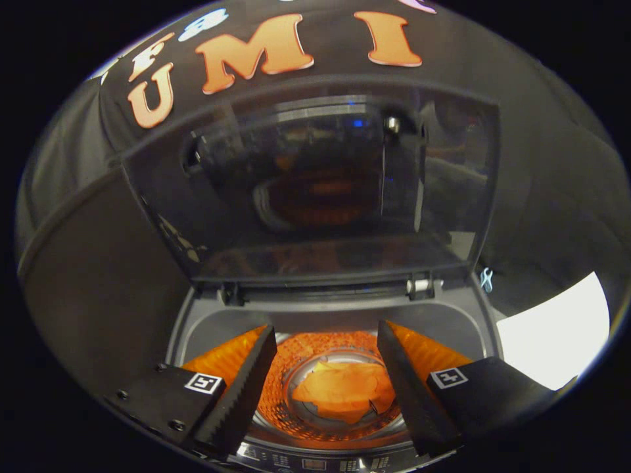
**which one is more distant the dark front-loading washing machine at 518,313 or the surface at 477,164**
not in frame

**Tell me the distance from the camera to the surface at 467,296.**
approximately 0.205 metres

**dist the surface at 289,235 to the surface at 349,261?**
approximately 0.077 metres

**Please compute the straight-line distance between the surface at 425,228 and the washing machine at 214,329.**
approximately 0.314 metres

